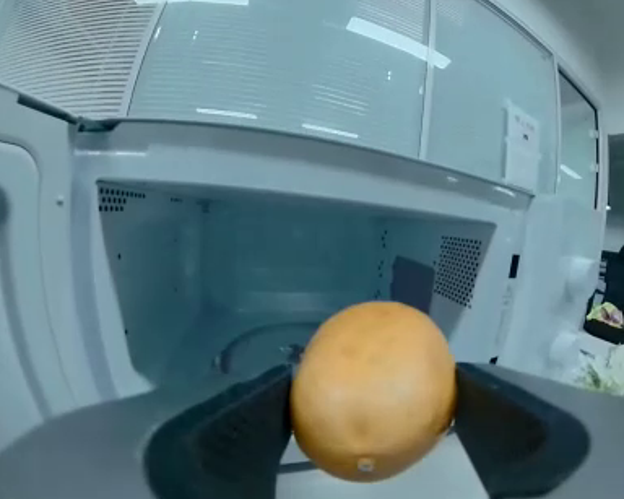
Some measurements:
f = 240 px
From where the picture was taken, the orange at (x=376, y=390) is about 0.068 m away.
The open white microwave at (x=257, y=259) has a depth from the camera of 0.406 m.
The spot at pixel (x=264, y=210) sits 0.394 m from the camera.
